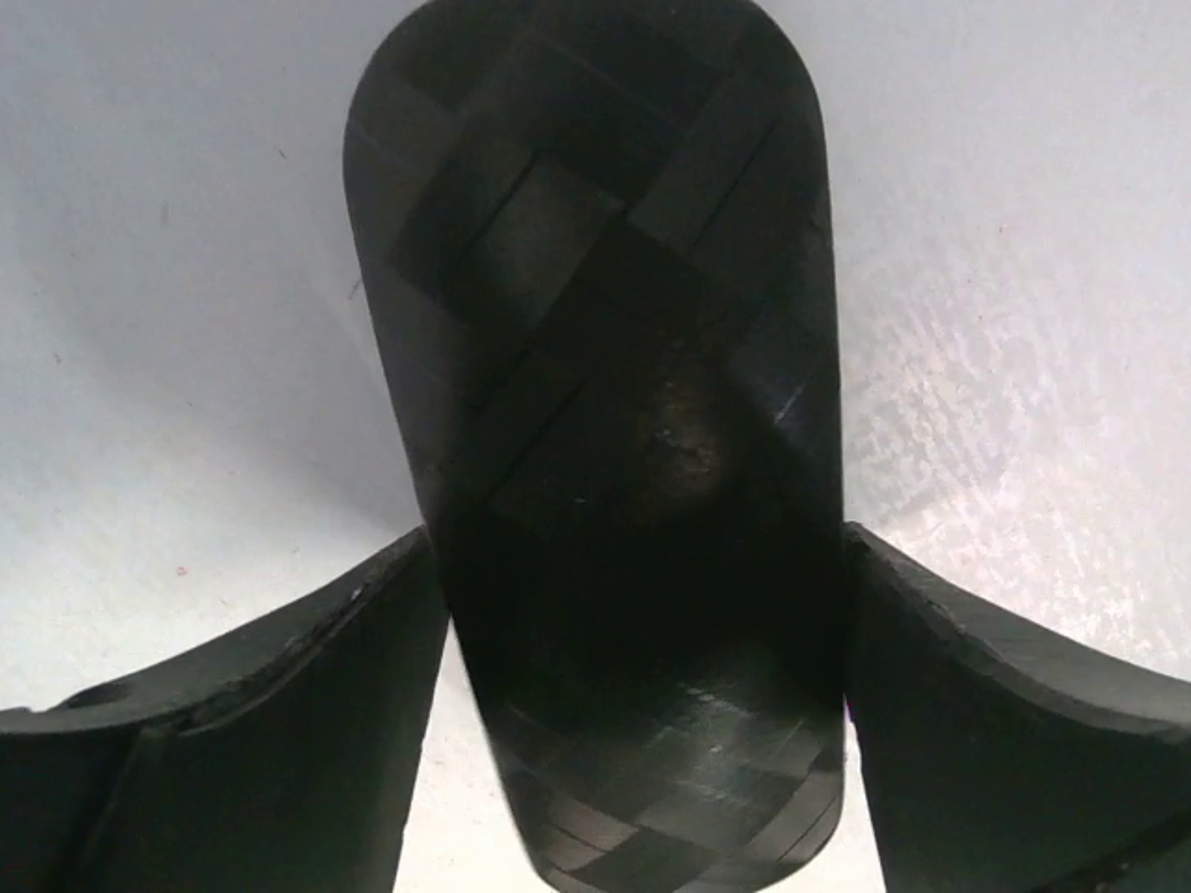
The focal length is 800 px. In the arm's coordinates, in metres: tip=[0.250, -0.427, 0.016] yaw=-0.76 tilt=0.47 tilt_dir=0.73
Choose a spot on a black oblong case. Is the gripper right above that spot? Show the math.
Black oblong case: pixel (600, 335)
Spot straight below the gripper: (637, 544)
Gap right in the image ≈ -0.006 m
Gap up in the image ≈ 0.048 m
Image right, in the arm's axes = (cos(yaw), sin(yaw)) = (cos(-0.76), sin(-0.76)) = (0.725, -0.689)
Image up, in the arm's axes = (-sin(yaw), cos(yaw)) = (0.689, 0.725)
Move = gap right × image right + gap up × image up = -0.006 × (0.725, -0.689) + 0.048 × (0.689, 0.725) = (0.029, 0.039) m
Goal = tip + move = (0.250, -0.427) + (0.029, 0.039) = (0.279, -0.388) m
Length of the move = √(0.029² + 0.039²) = 0.049 m
Lined up (within 0.02 m)? 0.049 ≥ 0.02, so no
